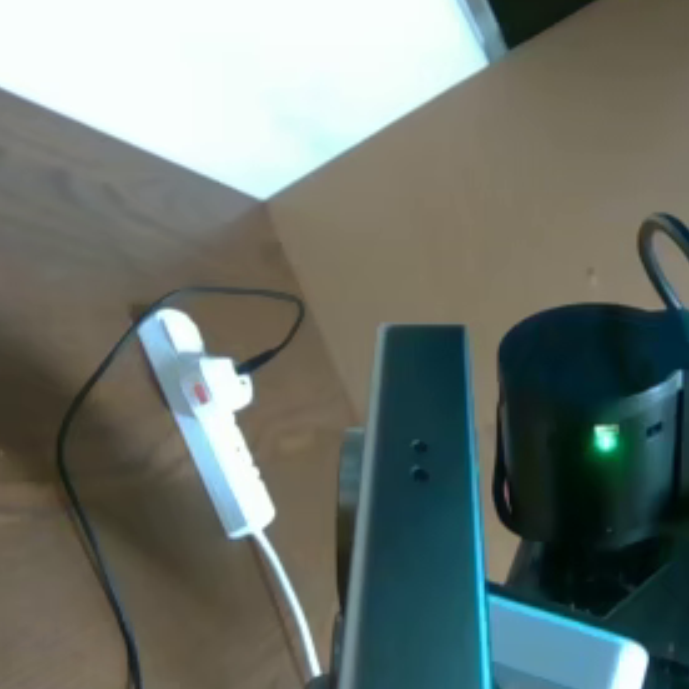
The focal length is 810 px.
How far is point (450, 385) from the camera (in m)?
0.115
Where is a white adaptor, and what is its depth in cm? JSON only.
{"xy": [205, 385], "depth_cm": 68.9}
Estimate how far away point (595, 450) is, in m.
0.231
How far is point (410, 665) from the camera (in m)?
0.077
